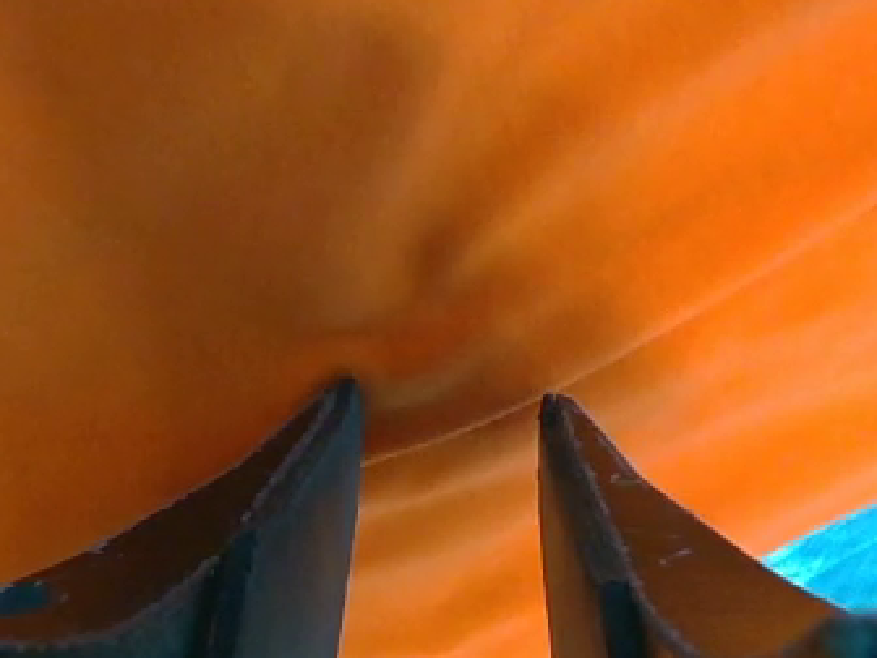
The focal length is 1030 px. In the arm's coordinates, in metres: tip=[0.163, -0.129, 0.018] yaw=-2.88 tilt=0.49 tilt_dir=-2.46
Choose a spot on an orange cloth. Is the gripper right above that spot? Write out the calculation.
Orange cloth: pixel (779, 61)
Spot straight below the gripper: (428, 382)
Error right in the image ~ 0.054 m
Error up in the image ~ 0.043 m
Image right, in the arm's axes = (cos(yaw), sin(yaw)) = (cos(-2.88), sin(-2.88)) = (-0.966, -0.259)
Image up, in the arm's axes = (-sin(yaw), cos(yaw)) = (0.259, -0.966)
Move = error right * image right + error up * image up = 0.054 * (-0.966, -0.259) + 0.043 * (0.259, -0.966) = (-0.041, -0.056) m
New position = tip + move = (0.163, -0.129) + (-0.041, -0.056) = (0.122, -0.185) m
Length of the move = sqrt((-0.041)**2 + (-0.056)**2) = 0.069 m
Lined up (within 0.02 m)? 0.069 >= 0.02, so no
